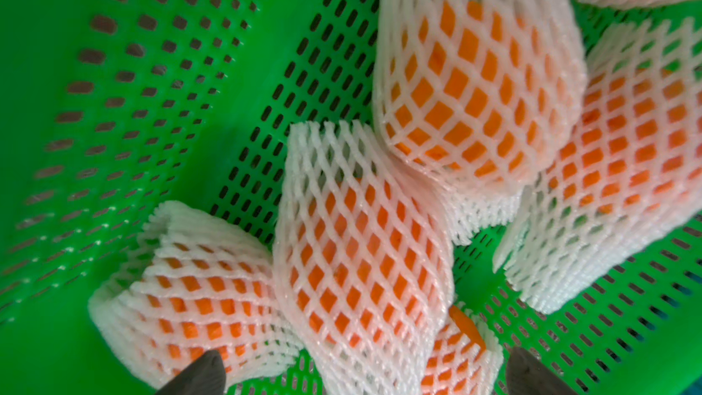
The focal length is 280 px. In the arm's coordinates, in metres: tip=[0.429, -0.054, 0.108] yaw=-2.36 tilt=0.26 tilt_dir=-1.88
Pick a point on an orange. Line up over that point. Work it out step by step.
Orange: at (478, 161)
Spot straight below the gripper: (354, 333)
Error right in the image ≈ 0.046 m
Error up in the image ≈ 0.059 m
Image right, in the arm's axes = (cos(yaw), sin(yaw)) = (cos(-2.36), sin(-2.36)) = (-0.710, -0.704)
Image up, in the arm's axes = (-sin(yaw), cos(yaw)) = (0.704, -0.710)
Move = error right · image right + error up · image up = 0.046 · (-0.710, -0.704) + 0.059 · (0.704, -0.710) = (0.009, -0.074) m
Target = tip + move = (0.429, -0.054) + (0.009, -0.074) = (0.438, -0.128) m
Distance to move = √(0.009² + (-0.074)²) = 0.075 m
Lined up before moving (within 0.02 m)? 0.075 ≥ 0.02, so no
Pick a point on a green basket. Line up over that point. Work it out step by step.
Green basket: at (143, 66)
Spot straight below the gripper: (354, 333)
Error right in the image ≈ -0.055 m
Error up in the image ≈ 0.086 m
Image right, in the arm's axes = (cos(yaw), sin(yaw)) = (cos(-2.36), sin(-2.36)) = (-0.710, -0.704)
Image up, in the arm's axes = (-sin(yaw), cos(yaw)) = (0.704, -0.710)
Move = error right · image right + error up · image up = -0.055 · (-0.710, -0.704) + 0.086 · (0.704, -0.710) = (0.100, -0.022) m
Target = tip + move = (0.429, -0.054) + (0.100, -0.022) = (0.529, -0.076) m
Distance to move = √(0.100² + (-0.022)²) = 0.102 m
Lined up before moving (within 0.02 m)? 0.102 ≥ 0.02, so no
